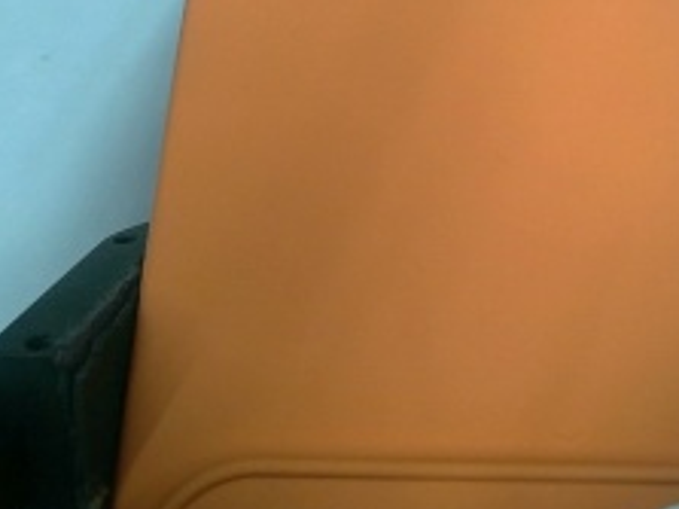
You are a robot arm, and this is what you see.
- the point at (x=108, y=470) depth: 7 centimeters.
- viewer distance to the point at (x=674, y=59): 7 centimeters.
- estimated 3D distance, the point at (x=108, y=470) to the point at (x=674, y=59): 8 centimeters.
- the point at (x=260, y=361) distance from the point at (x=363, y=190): 2 centimeters.
